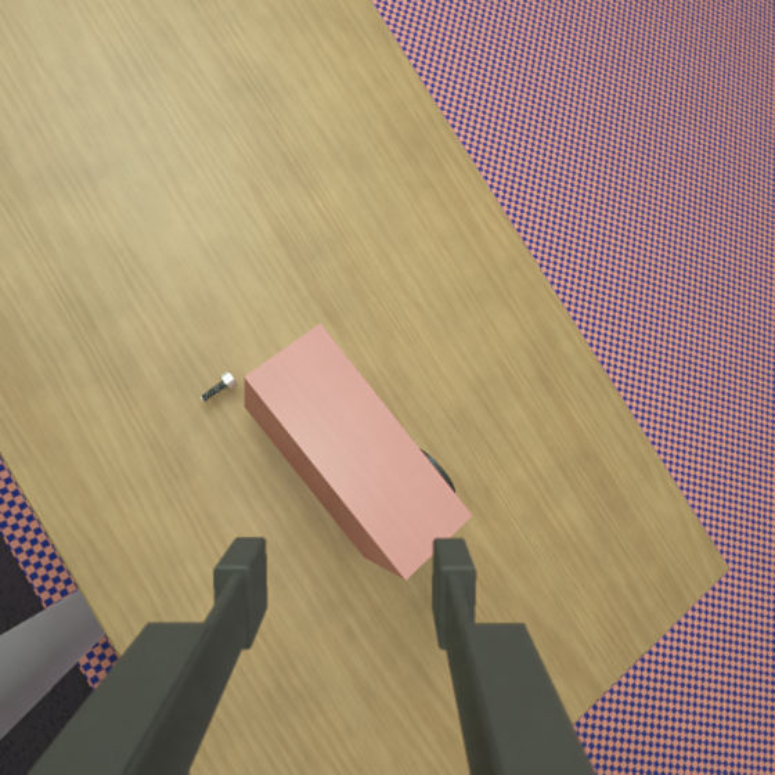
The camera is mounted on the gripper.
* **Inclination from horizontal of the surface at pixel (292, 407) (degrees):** 0
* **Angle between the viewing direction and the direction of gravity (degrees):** 19
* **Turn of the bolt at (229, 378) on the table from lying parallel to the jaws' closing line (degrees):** 40
